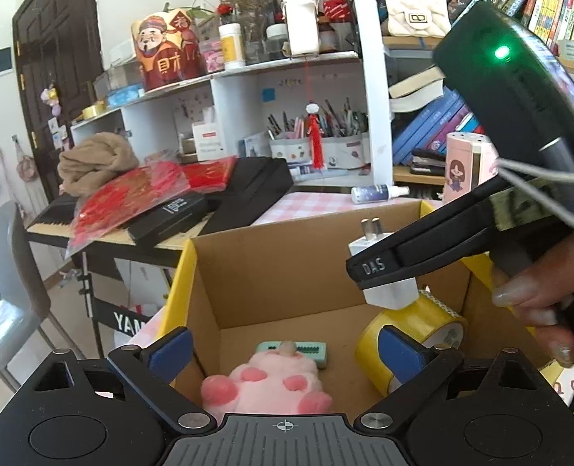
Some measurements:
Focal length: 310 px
<question>checking depth order, pixel (407, 49) or pixel (100, 185) nearer the camera?
(A) pixel (407, 49)
(B) pixel (100, 185)</question>
<answer>A</answer>
<question>How much farther into the scene does pixel (134, 15) lie than pixel (328, 21)?
(A) 67.4 centimeters
(B) 127.7 centimeters
(C) 35.6 centimeters
(D) 18.8 centimeters</question>
<answer>C</answer>
<question>How far does the camera sit from pixel (118, 98)?
(A) 43.0 centimeters
(B) 20.4 centimeters
(C) 9.7 centimeters
(D) 90.3 centimeters</question>
<answer>D</answer>
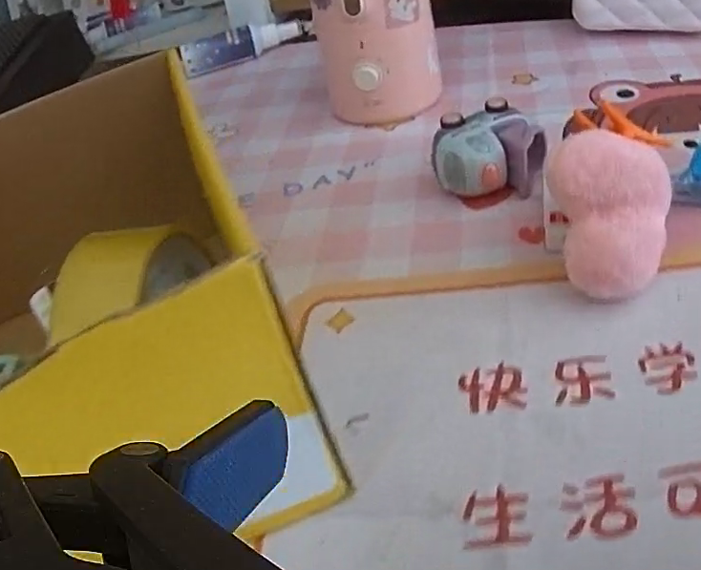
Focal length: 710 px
<question>checking depth order, pixel (290, 280) or pixel (613, 473) nearer the camera?
(A) pixel (613, 473)
(B) pixel (290, 280)</question>
<answer>A</answer>
<question>How much farther into the scene does pixel (278, 283) lie than pixel (375, 370)?
(A) 6.3 centimeters
(B) 4.5 centimeters</question>
<answer>A</answer>
<question>How far does the camera sit from pixel (97, 305)?
(A) 5.8 centimeters
(B) 26.1 centimeters
(C) 9.6 centimeters
(D) 15.8 centimeters</question>
<answer>B</answer>
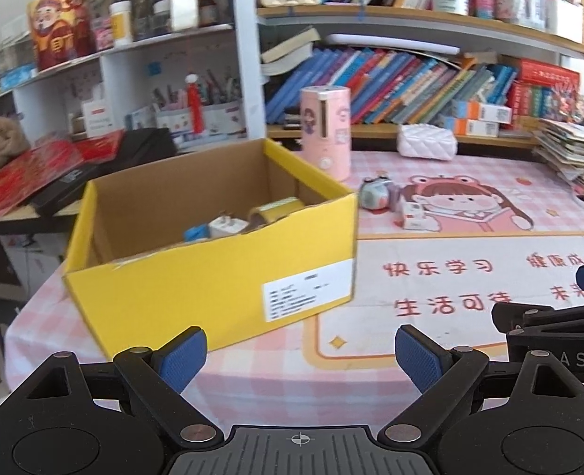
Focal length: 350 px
<question>checking depth order, pixel (341, 31) or pixel (517, 200) nearer the camera?
(A) pixel (517, 200)
(B) pixel (341, 31)</question>
<answer>A</answer>
<question>How much farther into the scene does pixel (29, 185) lie than pixel (90, 274)?
(A) 23.1 centimeters
(B) 43.3 centimeters</question>
<answer>B</answer>
<question>How far does the camera sit from pixel (227, 209)?
(A) 21.4 centimeters
(B) 46.9 centimeters
(C) 102.8 centimeters
(D) 225.3 centimeters</question>
<answer>B</answer>
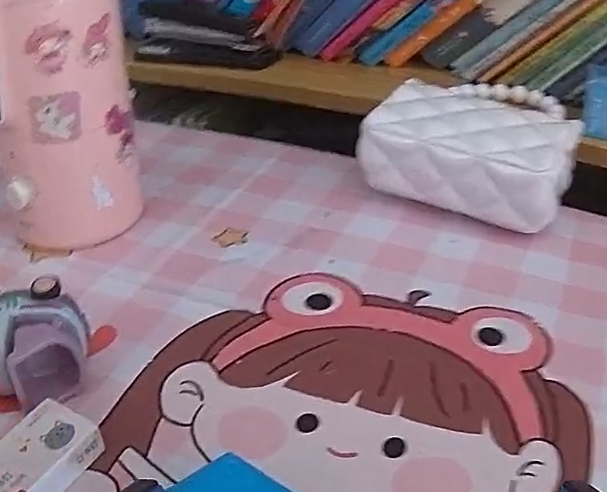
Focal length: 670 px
<question>checking depth order, pixel (228, 225) or pixel (254, 349) nearer the camera?
(A) pixel (228, 225)
(B) pixel (254, 349)</question>
<answer>B</answer>
<question>How far does the camera sit from pixel (110, 147)?
(A) 37.4 centimeters
(B) 7.9 centimeters
(C) 17.2 centimeters
(D) 81.4 centimeters</question>
<answer>A</answer>
